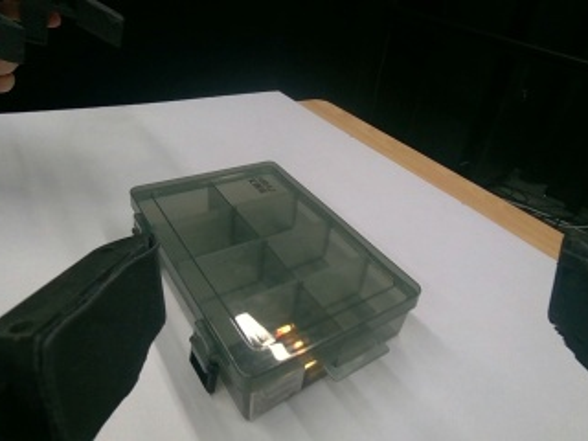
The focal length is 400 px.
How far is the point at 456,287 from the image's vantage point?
33.4 centimetres

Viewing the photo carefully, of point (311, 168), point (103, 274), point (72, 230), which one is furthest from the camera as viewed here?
point (311, 168)

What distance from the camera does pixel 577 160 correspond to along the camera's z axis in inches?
67.28

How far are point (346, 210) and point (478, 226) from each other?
0.144 meters

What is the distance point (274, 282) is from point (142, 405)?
0.361ft

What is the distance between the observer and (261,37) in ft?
2.742

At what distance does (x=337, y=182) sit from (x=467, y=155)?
1.317 metres

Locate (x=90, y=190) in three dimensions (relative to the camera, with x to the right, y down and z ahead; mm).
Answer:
(-195, -29, 398)

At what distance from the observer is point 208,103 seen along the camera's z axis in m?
0.617

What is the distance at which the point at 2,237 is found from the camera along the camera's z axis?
0.332 metres

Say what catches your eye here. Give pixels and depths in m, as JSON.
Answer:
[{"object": "box", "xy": [271, 274], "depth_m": 0.291}]

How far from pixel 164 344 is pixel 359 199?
257 mm

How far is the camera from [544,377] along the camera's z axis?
26.7cm

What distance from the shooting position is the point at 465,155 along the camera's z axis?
1579 mm

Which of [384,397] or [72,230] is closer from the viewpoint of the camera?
[384,397]

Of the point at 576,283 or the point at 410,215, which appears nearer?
the point at 576,283

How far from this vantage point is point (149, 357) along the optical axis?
0.255m

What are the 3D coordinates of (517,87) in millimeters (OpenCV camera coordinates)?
(806, -481, 1381)
